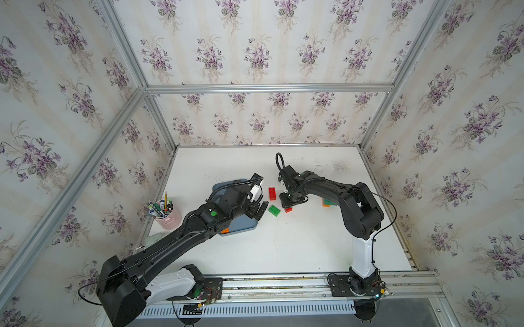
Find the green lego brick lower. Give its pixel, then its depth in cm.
(273, 209), 94.4 cm
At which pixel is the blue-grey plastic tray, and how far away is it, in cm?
(241, 222), 91.1 cm
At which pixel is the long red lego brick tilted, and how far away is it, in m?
(272, 192), 1.007 m
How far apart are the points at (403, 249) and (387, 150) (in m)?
0.496
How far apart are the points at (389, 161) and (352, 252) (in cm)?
64.7
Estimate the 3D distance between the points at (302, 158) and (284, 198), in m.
0.381
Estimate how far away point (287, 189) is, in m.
0.757
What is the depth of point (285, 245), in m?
0.855
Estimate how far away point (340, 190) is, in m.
0.569
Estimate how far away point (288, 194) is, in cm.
85.1
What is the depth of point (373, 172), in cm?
117.7
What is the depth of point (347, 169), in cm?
112.9
